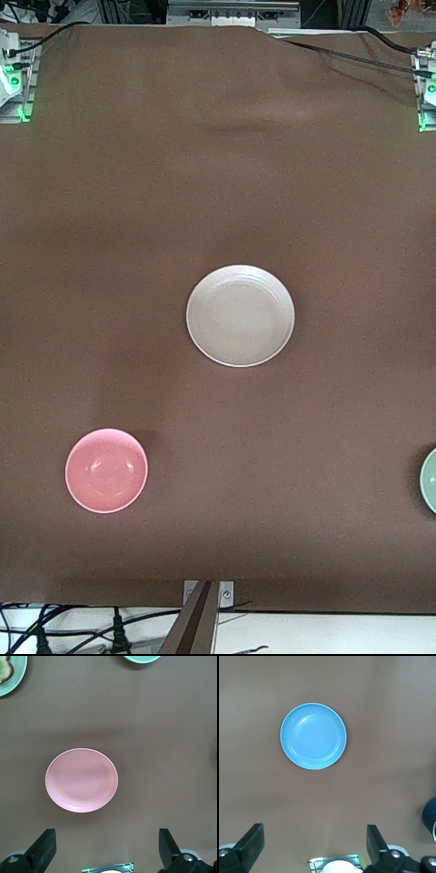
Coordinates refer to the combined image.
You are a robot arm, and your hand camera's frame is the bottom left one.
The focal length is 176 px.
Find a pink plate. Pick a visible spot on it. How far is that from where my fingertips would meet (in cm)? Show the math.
Where the fingertips would meet: pixel (107, 832), depth ≈ 16.4 cm
Pink plate: pixel (81, 780), depth ≈ 51.0 cm
Forward = object depth - fingertip depth = 51.0 - 16.4 = 34.6 cm
Right of the fingertips ≈ -9.8 cm
Down from the fingertips ≈ -2.1 cm
Total distance = √(forward² + right² + down²) = √(34.6² + (-9.8)² + (-2.1)²) = 36.0 cm
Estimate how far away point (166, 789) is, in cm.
57.3
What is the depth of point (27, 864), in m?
0.100
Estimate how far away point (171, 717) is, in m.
0.489
